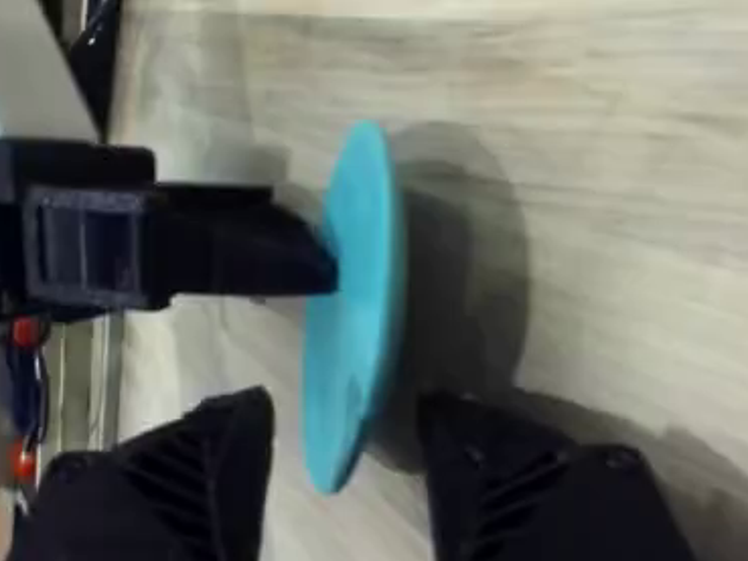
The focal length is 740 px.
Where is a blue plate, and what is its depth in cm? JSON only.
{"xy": [367, 292], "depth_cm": 20.6}
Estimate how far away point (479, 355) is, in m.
0.22
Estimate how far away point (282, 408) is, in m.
0.32
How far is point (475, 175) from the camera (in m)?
0.22
